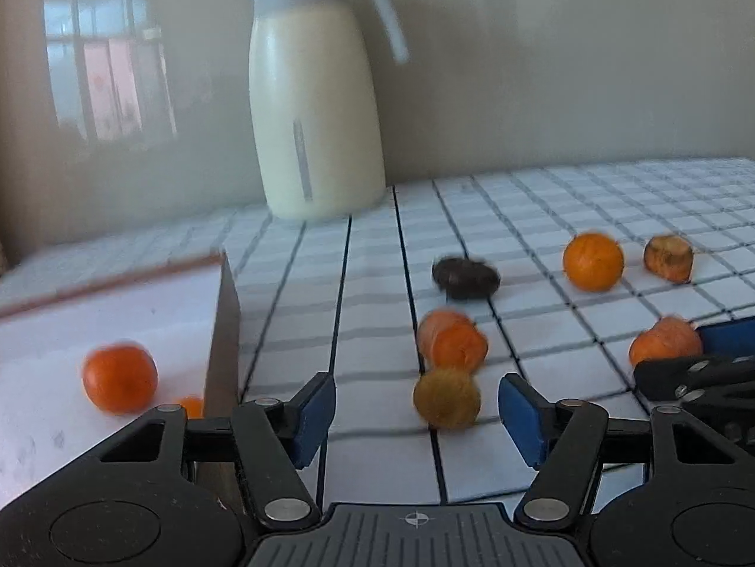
Q1. Quick check: the small yellow-brown fruit located at (445, 397) wider than 12 mm? Write 1 for yes and 0 for no.
A1. 1

Q2. hey which is further back, the brown fruit located at (669, 255) or the small yellow-brown fruit located at (445, 397)
A2. brown fruit

Q3. Could you work out the distance between the small yellow-brown fruit located at (445, 397) and the brown fruit located at (669, 255), in millimetres?
A3. 186

